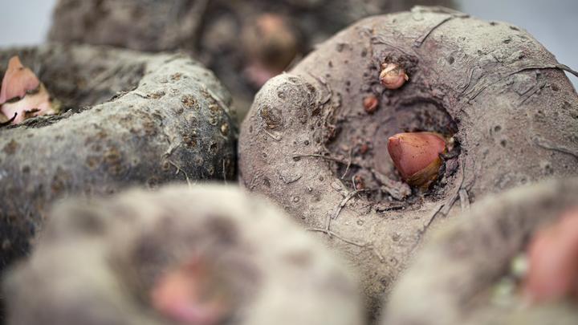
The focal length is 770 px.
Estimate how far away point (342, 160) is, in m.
0.28
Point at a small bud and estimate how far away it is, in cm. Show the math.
Pixel: (269, 46)
Endpoints: (256, 85), (279, 14)
Size in the image = sqrt((279 - 256)^2 + (85 - 14)^2) = 75 px
Real size: about 3.5 cm
Distance from the camera = focal length * real size / size in the image = 770 * 3.5 / 75 = 35.9 cm
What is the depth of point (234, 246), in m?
0.21
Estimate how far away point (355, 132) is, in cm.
28.5
